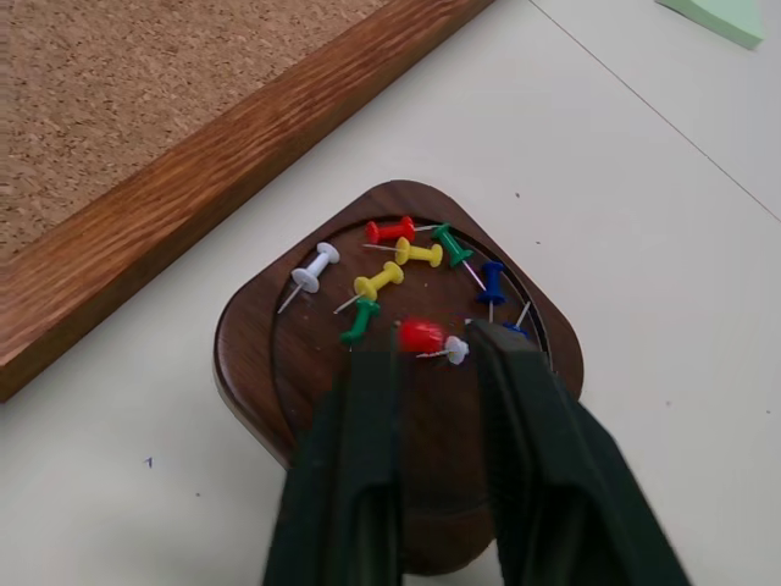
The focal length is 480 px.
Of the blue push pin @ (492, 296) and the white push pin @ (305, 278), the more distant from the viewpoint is the blue push pin.
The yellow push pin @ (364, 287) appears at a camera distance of 13 cm.
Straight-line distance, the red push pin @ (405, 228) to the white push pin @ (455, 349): 4 cm.
